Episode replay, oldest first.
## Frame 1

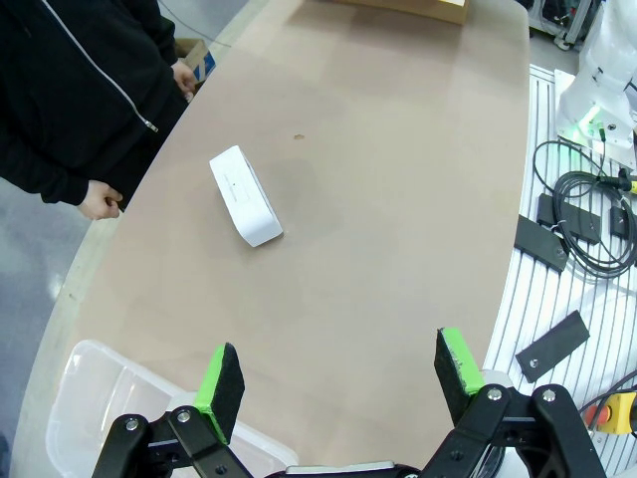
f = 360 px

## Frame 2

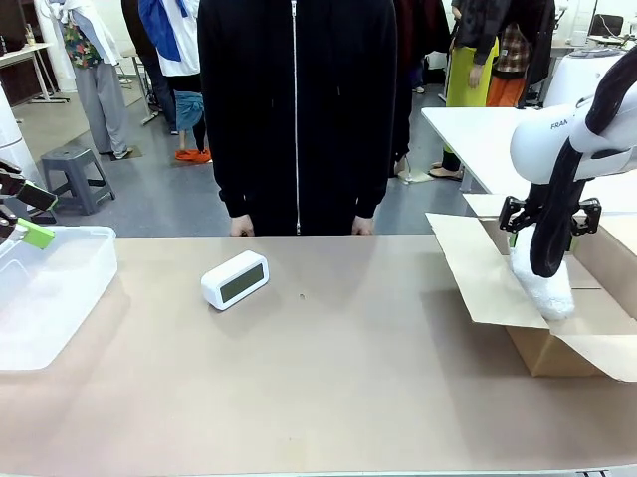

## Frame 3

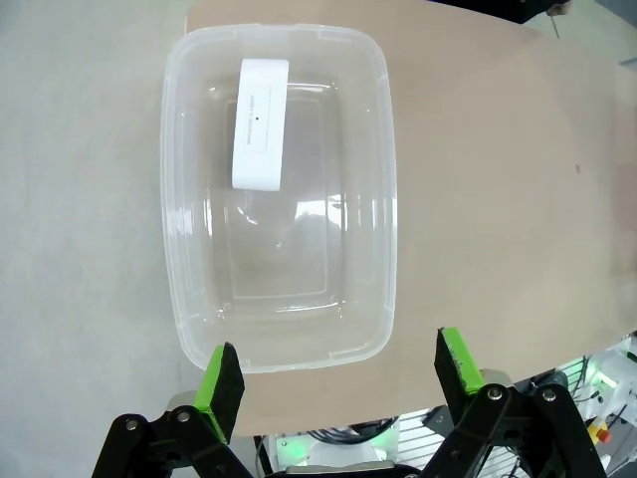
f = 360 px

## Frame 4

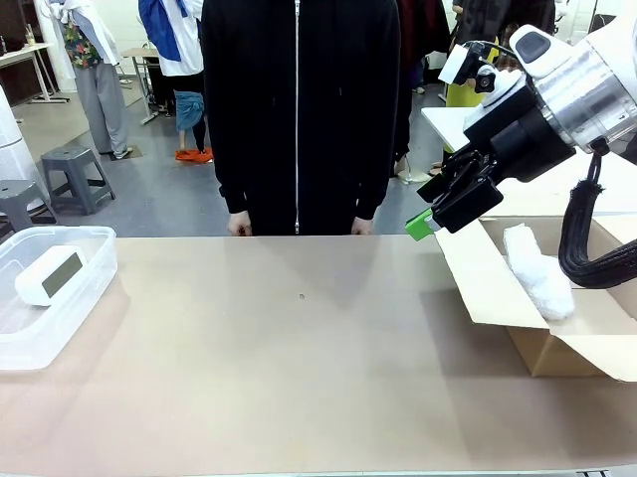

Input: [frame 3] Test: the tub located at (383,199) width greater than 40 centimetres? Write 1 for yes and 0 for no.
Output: 0
